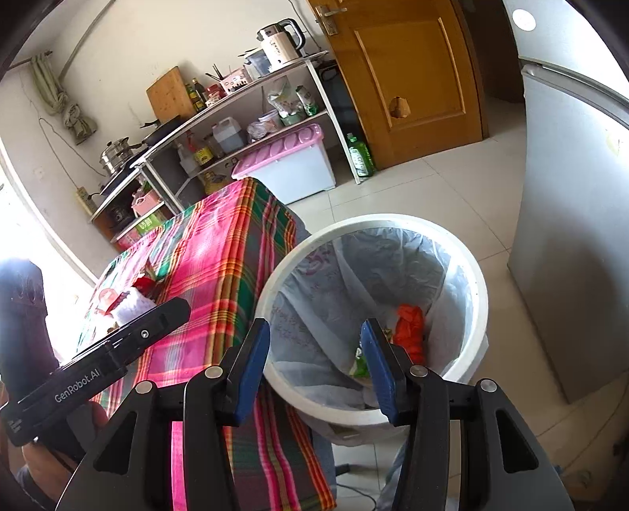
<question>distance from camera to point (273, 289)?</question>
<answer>11.4 in</answer>
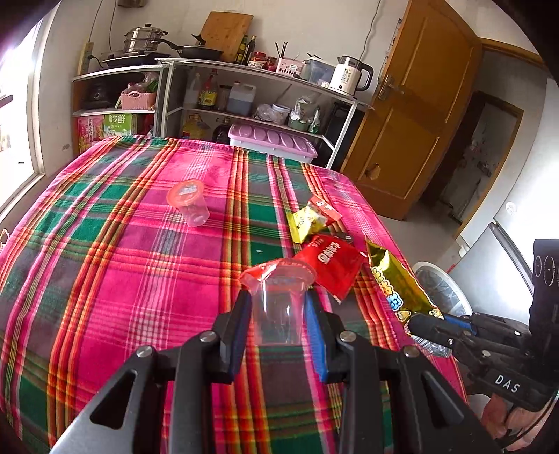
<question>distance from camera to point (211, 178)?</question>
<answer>12.2 in</answer>
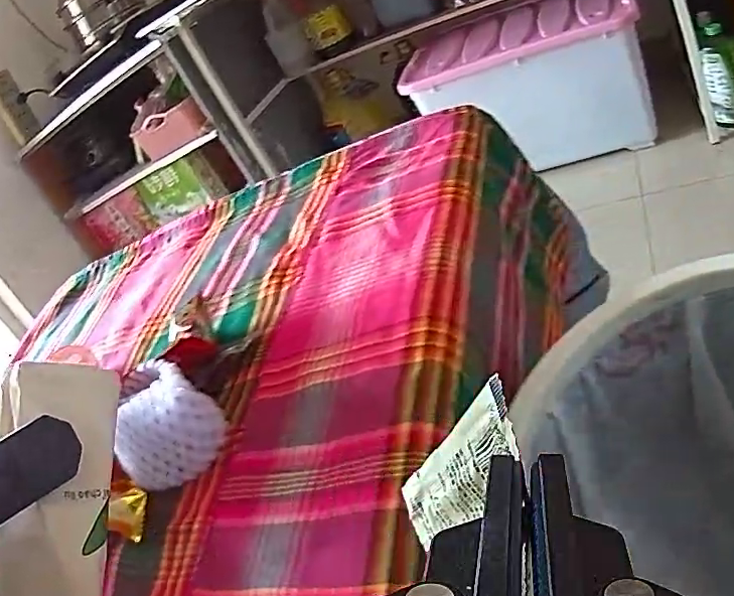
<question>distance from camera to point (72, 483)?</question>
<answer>6.3 in</answer>
